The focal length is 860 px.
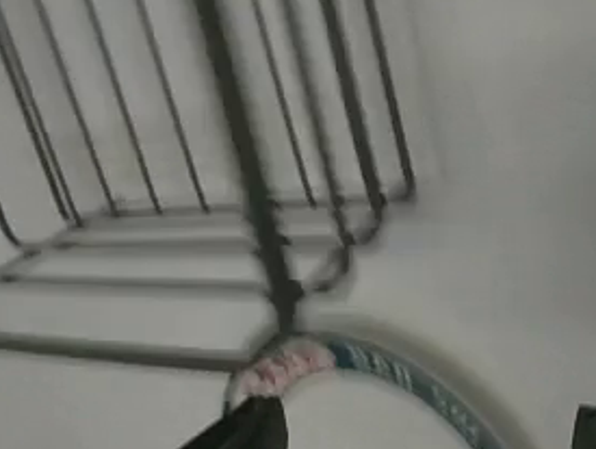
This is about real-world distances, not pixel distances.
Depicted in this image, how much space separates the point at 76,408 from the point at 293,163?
272 millimetres

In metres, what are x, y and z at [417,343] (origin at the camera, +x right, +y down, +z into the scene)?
(0.047, 0.047, 0.334)

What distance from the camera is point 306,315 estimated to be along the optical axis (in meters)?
0.371

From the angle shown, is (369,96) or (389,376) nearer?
(369,96)

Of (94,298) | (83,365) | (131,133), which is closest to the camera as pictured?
(131,133)

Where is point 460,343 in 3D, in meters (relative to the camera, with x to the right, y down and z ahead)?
(0.062, 0.045, 0.319)

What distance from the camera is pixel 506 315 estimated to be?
0.300 metres

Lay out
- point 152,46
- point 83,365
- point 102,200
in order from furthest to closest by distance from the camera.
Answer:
point 83,365 > point 102,200 > point 152,46

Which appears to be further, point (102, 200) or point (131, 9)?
point (102, 200)

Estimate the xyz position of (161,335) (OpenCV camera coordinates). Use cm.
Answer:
(-6.8, 5.7, 44.9)

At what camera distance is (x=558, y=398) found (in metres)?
0.297

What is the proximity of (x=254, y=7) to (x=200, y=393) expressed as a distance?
8.12 inches

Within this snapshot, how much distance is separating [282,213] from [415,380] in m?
0.087

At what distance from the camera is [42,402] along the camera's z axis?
56.4cm

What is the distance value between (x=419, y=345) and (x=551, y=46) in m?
0.132

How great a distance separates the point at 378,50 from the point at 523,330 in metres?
0.110

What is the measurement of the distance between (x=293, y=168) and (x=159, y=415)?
0.200 m

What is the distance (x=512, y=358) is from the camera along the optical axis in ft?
1.001

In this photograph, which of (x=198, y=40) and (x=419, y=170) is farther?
(x=198, y=40)

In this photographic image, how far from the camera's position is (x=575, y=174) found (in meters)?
0.263

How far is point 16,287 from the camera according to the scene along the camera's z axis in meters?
0.529

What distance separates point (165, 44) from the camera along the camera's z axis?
36.7cm

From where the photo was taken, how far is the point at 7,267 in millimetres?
528
